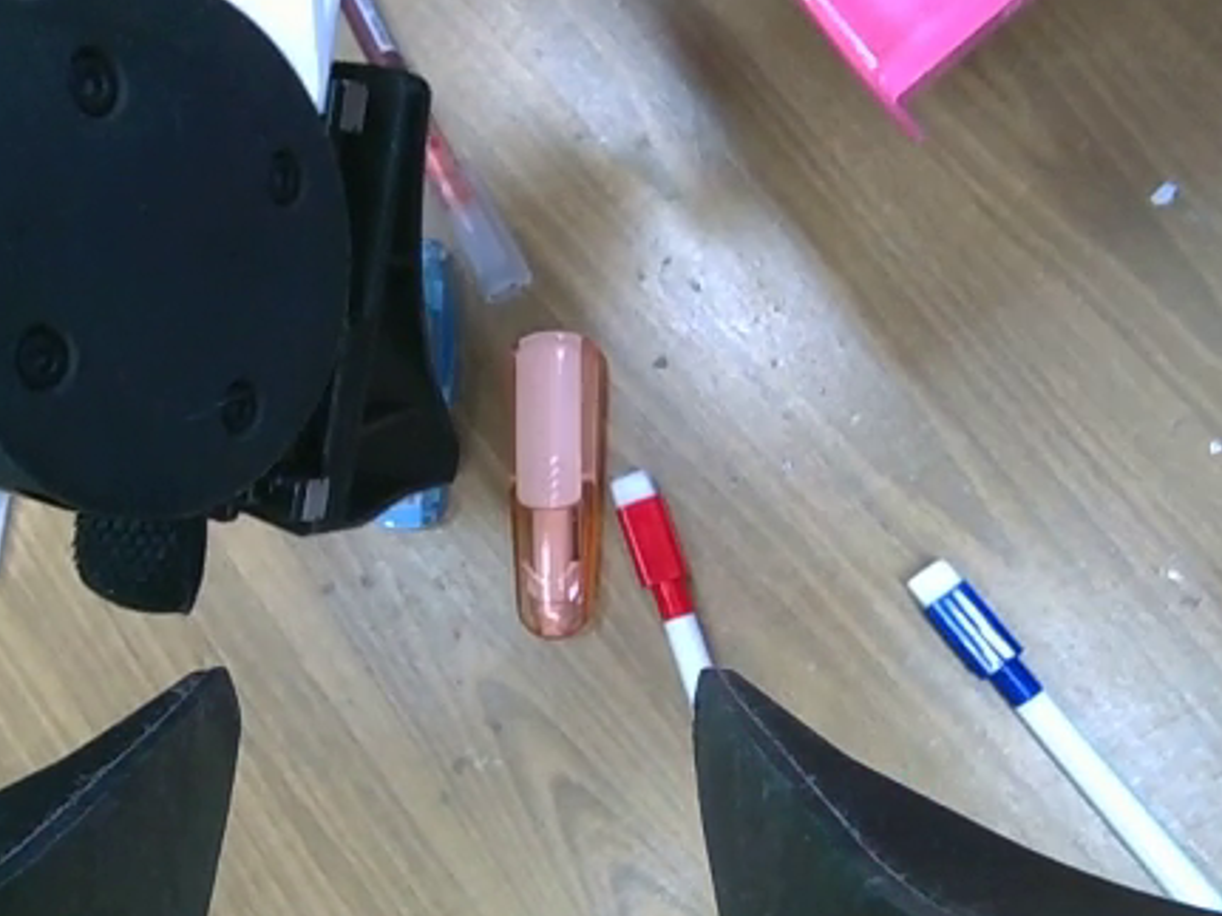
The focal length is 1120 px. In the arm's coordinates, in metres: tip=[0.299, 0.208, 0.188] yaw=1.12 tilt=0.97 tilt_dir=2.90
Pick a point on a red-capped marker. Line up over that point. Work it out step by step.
Red-capped marker: pixel (647, 523)
Spot straight below the gripper: (661, 658)
Gap right in the image ≈ -0.001 m
Gap up in the image ≈ 0.037 m
Image right, in the arm's axes = (cos(yaw), sin(yaw)) = (cos(1.12), sin(1.12)) = (0.436, 0.900)
Image up, in the arm's axes = (-sin(yaw), cos(yaw)) = (-0.900, 0.436)
Move = gap right * image right + gap up * image up = -0.001 * (0.436, 0.900) + 0.037 * (-0.900, 0.436) = (-0.034, 0.015) m
New position = tip + move = (0.299, 0.208) + (-0.034, 0.015) = (0.265, 0.223) m
Length of the move = sqrt((-0.034)^2 + 0.015^2) = 0.037 m
Already lined up (within 0.02 m)? 0.037 >= 0.02, so no
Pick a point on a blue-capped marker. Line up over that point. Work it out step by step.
Blue-capped marker: pixel (956, 608)
Spot straight below the gripper: (661, 658)
Gap right in the image ≈ 0.077 m
Gap up in the image ≈ 0.013 m
Image right, in the arm's axes = (cos(yaw), sin(yaw)) = (cos(1.12), sin(1.12)) = (0.436, 0.900)
Image up, in the arm's axes = (-sin(yaw), cos(yaw)) = (-0.900, 0.436)
Move = gap right * image right + gap up * image up = 0.077 * (0.436, 0.900) + 0.013 * (-0.900, 0.436) = (0.022, 0.075) m
New position = tip + move = (0.299, 0.208) + (0.022, 0.075) = (0.321, 0.283) m
Length of the move = sqrt(0.022^2 + 0.075^2) = 0.078 m
Already lined up (within 0.02 m)? 0.078 >= 0.02, so no
